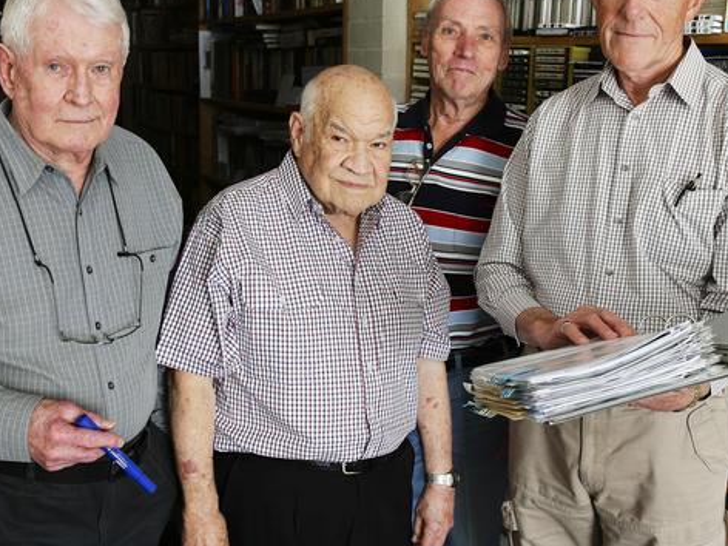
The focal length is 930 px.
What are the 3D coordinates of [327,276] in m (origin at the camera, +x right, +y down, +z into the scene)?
(-0.06, 0.01, 1.67)

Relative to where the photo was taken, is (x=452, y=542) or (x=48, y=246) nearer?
(x=48, y=246)

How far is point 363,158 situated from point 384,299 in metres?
0.27

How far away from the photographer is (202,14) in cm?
547

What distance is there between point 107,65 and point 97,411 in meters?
0.56

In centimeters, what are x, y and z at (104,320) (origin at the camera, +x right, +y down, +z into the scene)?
(-42, 8, 154)

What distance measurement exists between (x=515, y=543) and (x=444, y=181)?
819 millimetres

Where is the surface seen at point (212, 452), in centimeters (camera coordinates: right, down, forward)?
(-27, 32, 168)

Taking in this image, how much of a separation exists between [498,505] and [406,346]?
2.41ft

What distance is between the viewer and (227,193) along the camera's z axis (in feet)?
5.49

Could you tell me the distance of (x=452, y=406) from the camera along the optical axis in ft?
7.22

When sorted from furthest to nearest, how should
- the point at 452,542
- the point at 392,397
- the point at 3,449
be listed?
1. the point at 452,542
2. the point at 392,397
3. the point at 3,449

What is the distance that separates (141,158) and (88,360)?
401 millimetres

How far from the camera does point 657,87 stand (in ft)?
5.51

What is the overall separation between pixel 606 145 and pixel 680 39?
232 mm

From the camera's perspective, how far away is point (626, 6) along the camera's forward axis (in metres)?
1.66

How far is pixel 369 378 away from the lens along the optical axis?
66.0 inches

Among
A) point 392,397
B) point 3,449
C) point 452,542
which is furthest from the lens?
point 452,542

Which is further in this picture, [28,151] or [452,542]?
[452,542]

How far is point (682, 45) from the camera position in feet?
5.67

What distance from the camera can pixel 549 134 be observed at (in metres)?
1.88

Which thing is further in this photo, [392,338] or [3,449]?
[392,338]

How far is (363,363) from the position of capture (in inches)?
65.8
